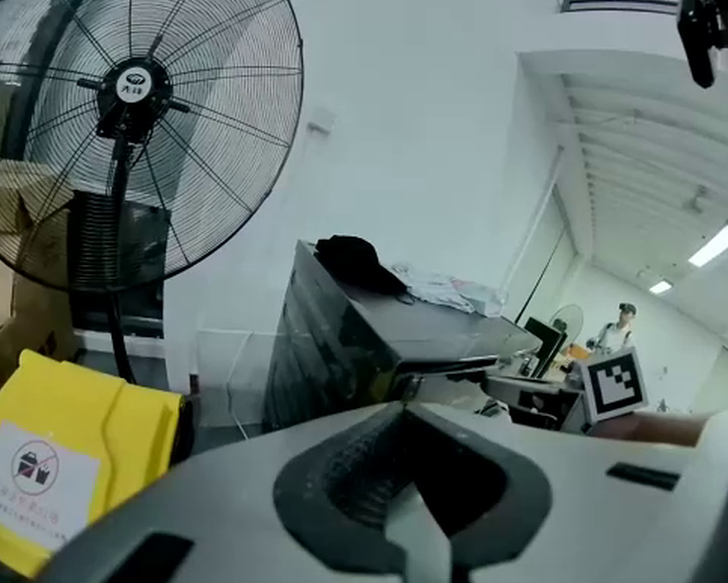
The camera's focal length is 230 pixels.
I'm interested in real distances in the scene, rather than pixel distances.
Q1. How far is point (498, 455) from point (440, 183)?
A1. about 124.2 centimeters

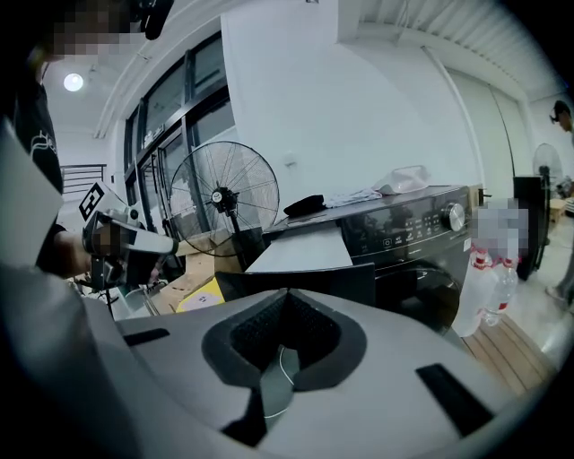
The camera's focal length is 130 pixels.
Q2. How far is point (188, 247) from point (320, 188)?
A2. about 135.5 centimeters

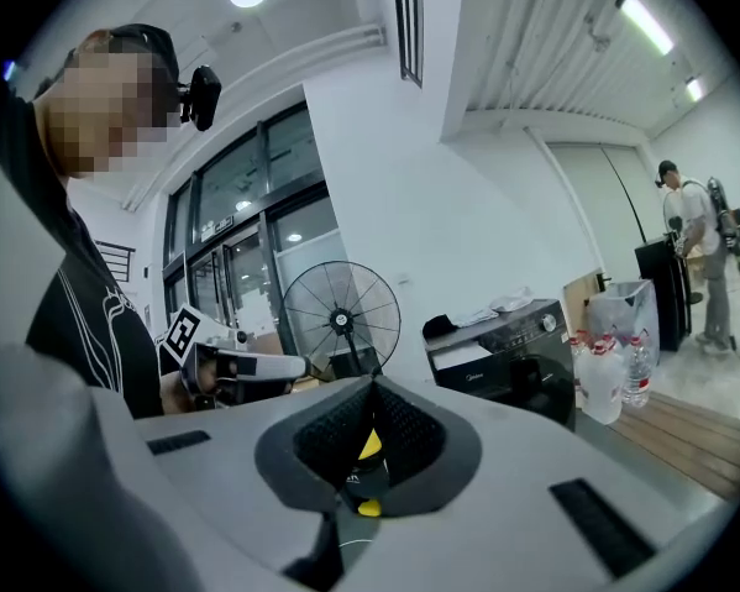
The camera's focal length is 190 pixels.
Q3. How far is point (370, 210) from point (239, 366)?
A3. about 158.1 centimeters

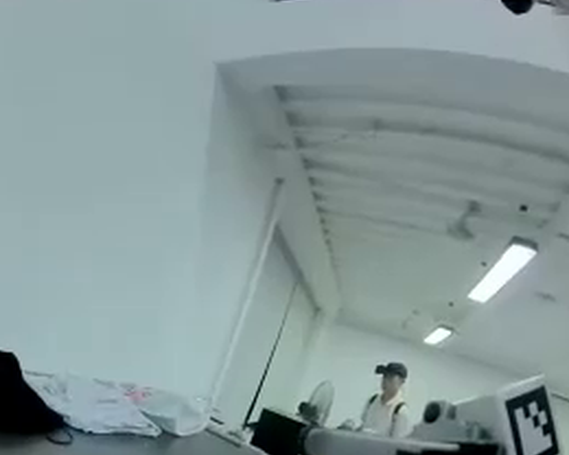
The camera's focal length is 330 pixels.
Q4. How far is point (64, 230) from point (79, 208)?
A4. about 9.7 centimeters

